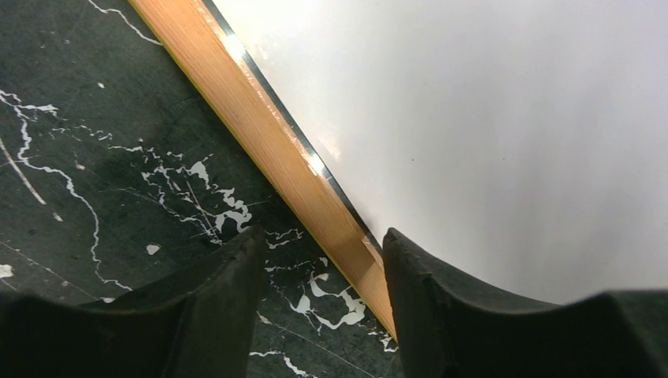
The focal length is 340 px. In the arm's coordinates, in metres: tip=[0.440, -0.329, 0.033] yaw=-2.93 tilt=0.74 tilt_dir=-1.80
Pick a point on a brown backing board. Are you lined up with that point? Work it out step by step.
Brown backing board: at (179, 20)
Going straight down, the gripper lands at: (322, 232)
Gap right in the image ≈ -0.050 m
Gap up in the image ≈ 0.080 m
Image right, in the arm's axes = (cos(yaw), sin(yaw)) = (cos(-2.93), sin(-2.93)) = (-0.978, -0.210)
Image up, in the arm's axes = (-sin(yaw), cos(yaw)) = (0.210, -0.978)
Move = gap right * image right + gap up * image up = -0.050 * (-0.978, -0.210) + 0.080 * (0.210, -0.978) = (0.066, -0.068) m
New position = tip + move = (0.440, -0.329) + (0.066, -0.068) = (0.506, -0.397) m
Distance to move = sqrt(0.066^2 + (-0.068)^2) = 0.095 m
Lined up (within 0.02 m)? 0.095 >= 0.02, so no
